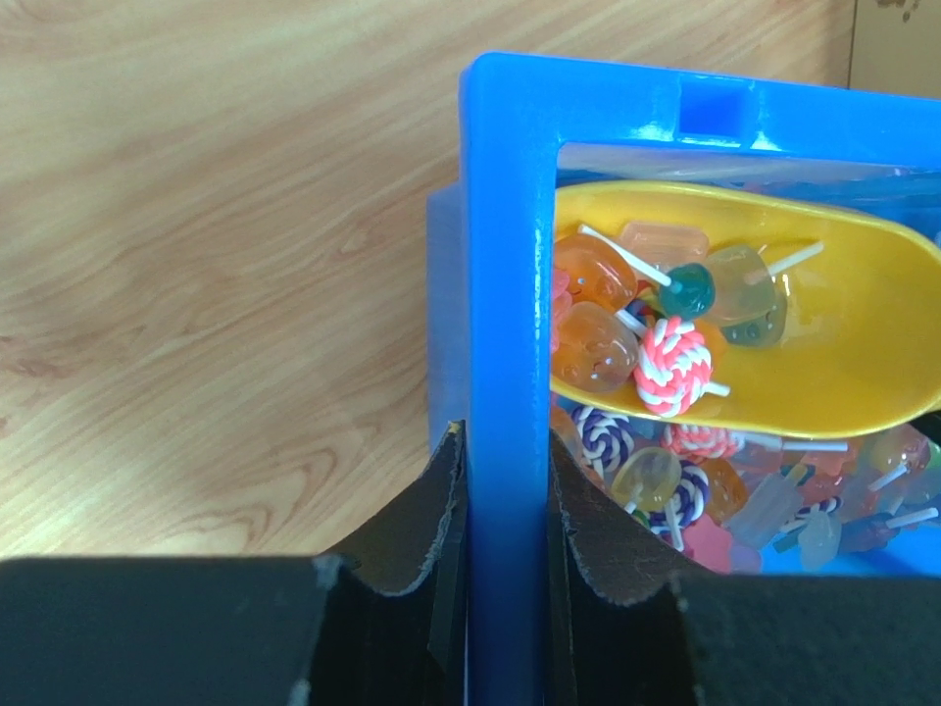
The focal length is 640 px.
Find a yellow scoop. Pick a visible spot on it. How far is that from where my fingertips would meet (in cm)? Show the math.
Where the fingertips would meet: pixel (509, 440), depth ≈ 14.9 cm
Yellow scoop: pixel (889, 354), depth ≈ 16.1 cm
Ahead = object depth − fingertip depth = 16.1 − 14.9 = 1.2 cm
Right of the fingertips ≈ 9.7 cm
Down from the fingertips ≈ -2.0 cm
Total distance = √(ahead² + right² + down²) = √(1.2² + 9.7² + (-2.0)²) = 10.0 cm
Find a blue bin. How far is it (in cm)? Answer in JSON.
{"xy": [889, 143], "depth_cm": 10.9}
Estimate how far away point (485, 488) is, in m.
0.100
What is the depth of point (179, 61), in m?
0.180
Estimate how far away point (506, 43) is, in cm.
22.0
